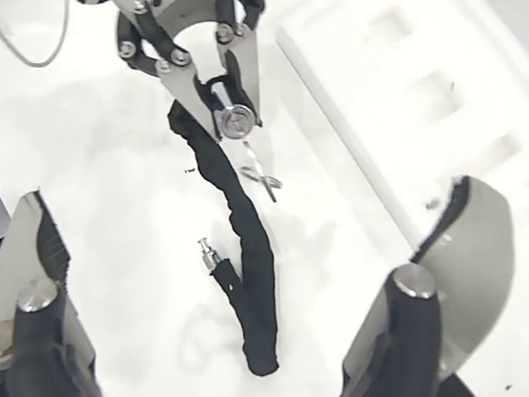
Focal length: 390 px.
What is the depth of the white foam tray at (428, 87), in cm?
43.1
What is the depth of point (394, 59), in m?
0.414
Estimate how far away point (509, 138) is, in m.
0.395
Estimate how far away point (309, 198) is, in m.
0.434
